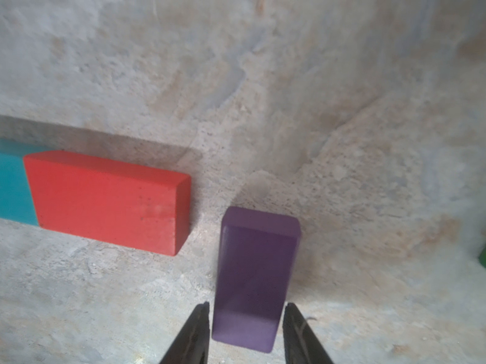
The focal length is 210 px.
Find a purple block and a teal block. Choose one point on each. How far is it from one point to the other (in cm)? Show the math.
Purple block: pixel (244, 330), depth ≈ 9.3 cm
Teal block: pixel (5, 170), depth ≈ 8.1 cm
Difference across the image ≈ 11.5 cm
Depth difference = 9.3 - 8.1 = 1.2 cm
Total distance = sqrt(difference across the image^2 + depth difference^2) = sqrt(11.5^2 + 1.2^2) = 11.6 cm
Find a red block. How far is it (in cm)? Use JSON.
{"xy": [109, 201], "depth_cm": 7.9}
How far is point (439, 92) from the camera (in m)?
0.068
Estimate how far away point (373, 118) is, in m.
0.073
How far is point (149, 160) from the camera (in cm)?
9.0
